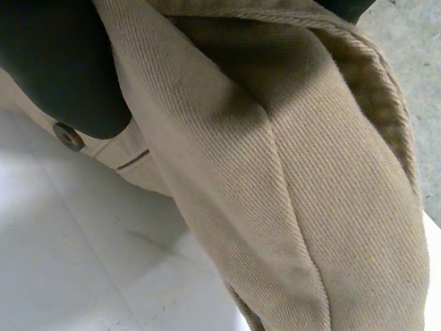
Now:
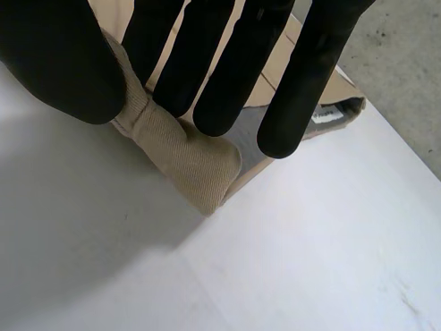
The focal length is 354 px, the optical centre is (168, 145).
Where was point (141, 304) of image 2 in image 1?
out of view
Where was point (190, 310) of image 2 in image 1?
out of view
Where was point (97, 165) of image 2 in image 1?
[78, 276]
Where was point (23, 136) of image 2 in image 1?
[1, 252]
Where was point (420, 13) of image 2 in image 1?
[412, 62]
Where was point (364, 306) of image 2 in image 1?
out of view
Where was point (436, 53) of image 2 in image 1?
[428, 100]
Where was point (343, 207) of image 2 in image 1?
hidden
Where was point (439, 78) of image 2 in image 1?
[433, 125]
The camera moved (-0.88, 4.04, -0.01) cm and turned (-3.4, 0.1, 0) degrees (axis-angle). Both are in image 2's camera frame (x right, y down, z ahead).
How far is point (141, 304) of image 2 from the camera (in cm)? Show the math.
Match in image 1: out of view, so can't triangulate
Estimated depth ≈ 14.0 cm
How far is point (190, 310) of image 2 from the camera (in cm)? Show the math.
Match in image 1: out of view, so can't triangulate
Estimated depth ≈ 15.0 cm
